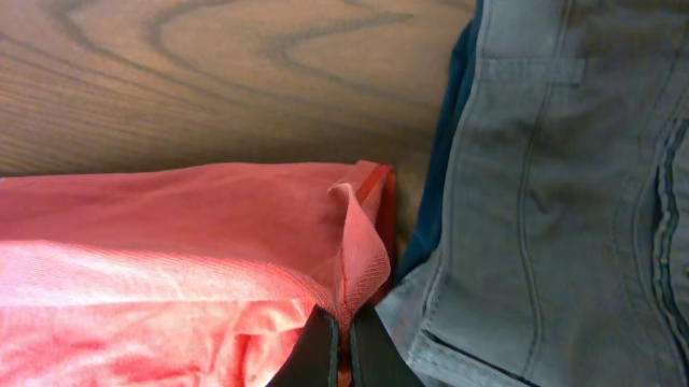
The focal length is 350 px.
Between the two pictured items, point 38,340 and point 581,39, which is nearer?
point 581,39

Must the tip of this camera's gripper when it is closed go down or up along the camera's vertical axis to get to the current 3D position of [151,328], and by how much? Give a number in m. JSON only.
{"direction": "down", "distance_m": 0.059}

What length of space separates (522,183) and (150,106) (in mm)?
269

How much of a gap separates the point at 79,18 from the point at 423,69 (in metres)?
0.29

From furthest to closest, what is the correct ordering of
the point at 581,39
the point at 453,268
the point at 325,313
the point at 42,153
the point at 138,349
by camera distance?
the point at 42,153
the point at 138,349
the point at 581,39
the point at 453,268
the point at 325,313

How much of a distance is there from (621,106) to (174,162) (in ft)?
0.91

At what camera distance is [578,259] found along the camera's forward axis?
144mm

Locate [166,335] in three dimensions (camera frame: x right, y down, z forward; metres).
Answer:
(-0.120, 0.099, 0.237)

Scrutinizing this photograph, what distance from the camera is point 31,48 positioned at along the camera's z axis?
297 millimetres

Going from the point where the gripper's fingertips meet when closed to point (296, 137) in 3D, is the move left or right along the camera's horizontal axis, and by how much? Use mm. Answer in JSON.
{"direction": "left", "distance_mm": 32}

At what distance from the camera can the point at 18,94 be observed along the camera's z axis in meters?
0.29

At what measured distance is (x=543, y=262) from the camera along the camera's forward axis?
140 millimetres

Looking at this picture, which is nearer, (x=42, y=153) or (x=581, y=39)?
(x=581, y=39)

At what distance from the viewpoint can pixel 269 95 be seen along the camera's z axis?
0.26 m

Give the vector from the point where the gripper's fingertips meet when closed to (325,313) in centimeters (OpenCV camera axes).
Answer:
(-0.3, -0.8, -1.6)

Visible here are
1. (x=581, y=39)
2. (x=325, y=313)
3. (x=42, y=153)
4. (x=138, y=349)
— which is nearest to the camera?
(x=325, y=313)

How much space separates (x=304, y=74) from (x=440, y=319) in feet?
0.65

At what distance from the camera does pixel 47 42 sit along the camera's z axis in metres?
0.29

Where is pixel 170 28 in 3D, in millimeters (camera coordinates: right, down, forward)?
(-137, -131, 278)

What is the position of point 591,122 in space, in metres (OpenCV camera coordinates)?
(0.116, -0.032, 0.160)

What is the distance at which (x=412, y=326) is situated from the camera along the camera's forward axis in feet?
0.46

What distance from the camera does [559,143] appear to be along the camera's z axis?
0.543 feet

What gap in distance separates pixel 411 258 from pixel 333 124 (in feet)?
0.36

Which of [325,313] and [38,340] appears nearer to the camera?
[325,313]

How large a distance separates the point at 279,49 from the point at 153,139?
120 millimetres

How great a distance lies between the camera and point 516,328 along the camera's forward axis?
118 mm

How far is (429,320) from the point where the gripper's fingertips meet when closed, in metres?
0.04
